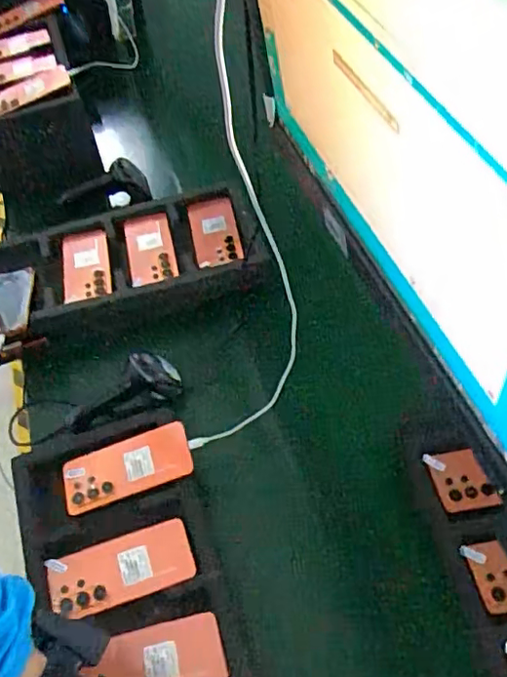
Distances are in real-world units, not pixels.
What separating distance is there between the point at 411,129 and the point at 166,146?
107.1cm

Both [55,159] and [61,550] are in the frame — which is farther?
[55,159]

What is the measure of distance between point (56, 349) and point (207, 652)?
52.1 centimetres

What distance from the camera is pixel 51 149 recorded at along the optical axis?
3.856 feet

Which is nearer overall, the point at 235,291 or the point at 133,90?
the point at 235,291

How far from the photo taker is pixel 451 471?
0.738m

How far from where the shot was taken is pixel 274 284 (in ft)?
3.161

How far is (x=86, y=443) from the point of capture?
2.555 feet

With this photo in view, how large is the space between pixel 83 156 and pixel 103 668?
972 mm

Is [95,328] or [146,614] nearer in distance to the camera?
[146,614]

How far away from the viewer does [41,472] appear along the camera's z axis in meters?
0.763

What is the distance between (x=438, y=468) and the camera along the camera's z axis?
2.435ft

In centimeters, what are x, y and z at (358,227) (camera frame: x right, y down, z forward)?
(7.2, -7.6, 40.9)

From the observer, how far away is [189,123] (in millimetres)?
1350

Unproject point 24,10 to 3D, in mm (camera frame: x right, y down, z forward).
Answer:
(-531, -754, 1370)

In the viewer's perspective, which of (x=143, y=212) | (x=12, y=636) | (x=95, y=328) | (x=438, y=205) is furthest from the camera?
(x=143, y=212)

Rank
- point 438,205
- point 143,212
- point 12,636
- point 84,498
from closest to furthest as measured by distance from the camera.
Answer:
point 12,636 < point 438,205 < point 84,498 < point 143,212

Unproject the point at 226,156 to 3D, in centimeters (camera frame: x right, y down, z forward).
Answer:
(-6.5, -41.9, 136.8)

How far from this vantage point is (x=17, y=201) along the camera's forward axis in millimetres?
1186

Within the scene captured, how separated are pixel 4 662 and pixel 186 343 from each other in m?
0.571

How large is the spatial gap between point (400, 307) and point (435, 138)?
156mm

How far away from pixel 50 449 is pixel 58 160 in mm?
666

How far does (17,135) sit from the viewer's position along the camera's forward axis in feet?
3.768
